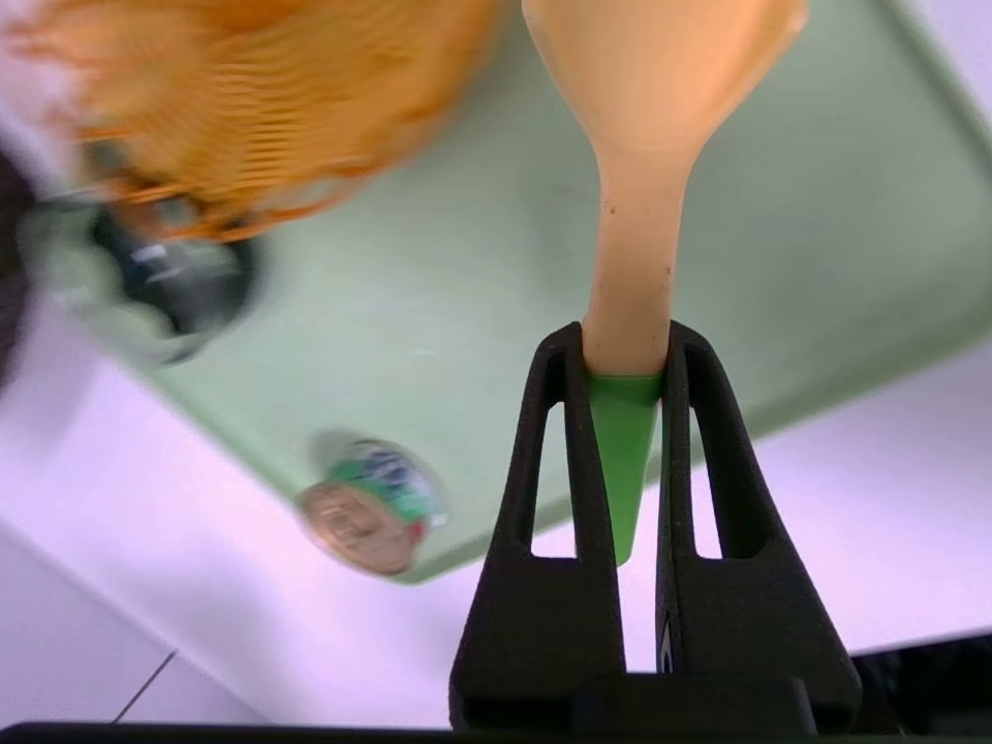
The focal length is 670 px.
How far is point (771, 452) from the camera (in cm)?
26.6
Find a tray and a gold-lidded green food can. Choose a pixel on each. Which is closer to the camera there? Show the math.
Tray: pixel (862, 236), depth ~ 20.3 cm
Gold-lidded green food can: pixel (374, 504), depth ~ 32.5 cm
Depths: 20.3 < 32.5
Closer to the camera: tray
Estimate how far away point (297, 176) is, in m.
0.21
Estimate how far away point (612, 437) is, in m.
0.12
